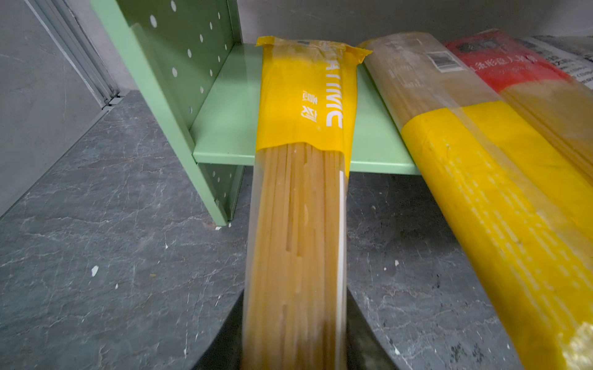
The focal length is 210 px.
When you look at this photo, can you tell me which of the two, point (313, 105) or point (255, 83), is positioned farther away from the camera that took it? Point (255, 83)
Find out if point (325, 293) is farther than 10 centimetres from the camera No
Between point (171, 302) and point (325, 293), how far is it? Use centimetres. 21.2 centimetres
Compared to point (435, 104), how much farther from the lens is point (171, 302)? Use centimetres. 4.5 centimetres
